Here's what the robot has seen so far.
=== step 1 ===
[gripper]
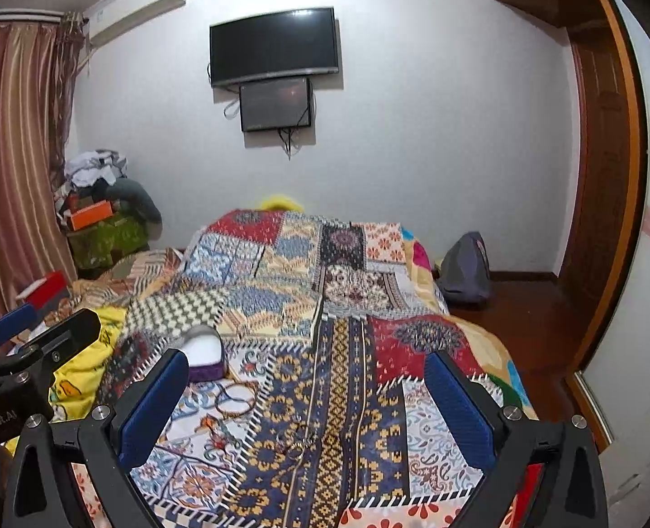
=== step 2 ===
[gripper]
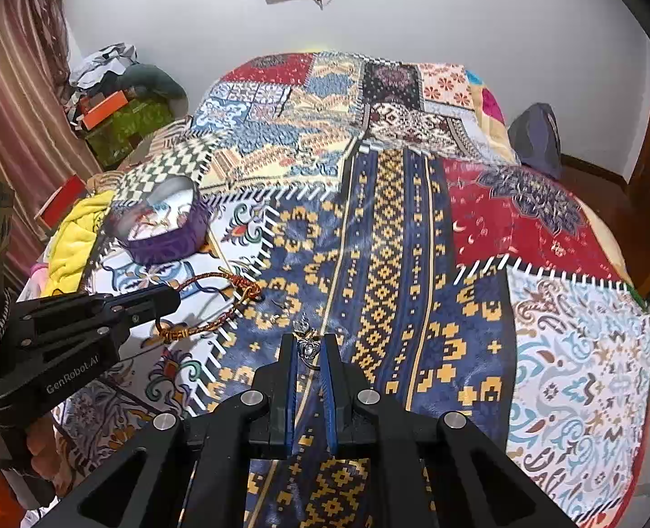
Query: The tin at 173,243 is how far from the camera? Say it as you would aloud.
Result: twenty-two centimetres
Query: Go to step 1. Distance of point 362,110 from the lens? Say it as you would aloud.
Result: one hundred thirty-seven centimetres
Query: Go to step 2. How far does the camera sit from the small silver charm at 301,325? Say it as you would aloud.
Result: eighteen centimetres
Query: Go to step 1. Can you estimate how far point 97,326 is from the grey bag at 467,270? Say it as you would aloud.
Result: one hundred sixty-three centimetres
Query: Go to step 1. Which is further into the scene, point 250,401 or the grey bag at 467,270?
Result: the grey bag at 467,270
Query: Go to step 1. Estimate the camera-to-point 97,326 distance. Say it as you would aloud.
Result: eleven centimetres
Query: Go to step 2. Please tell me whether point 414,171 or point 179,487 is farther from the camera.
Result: point 414,171
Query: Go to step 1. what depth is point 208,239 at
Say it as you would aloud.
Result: eighty-two centimetres
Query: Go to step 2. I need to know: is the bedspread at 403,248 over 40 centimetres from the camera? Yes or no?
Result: no
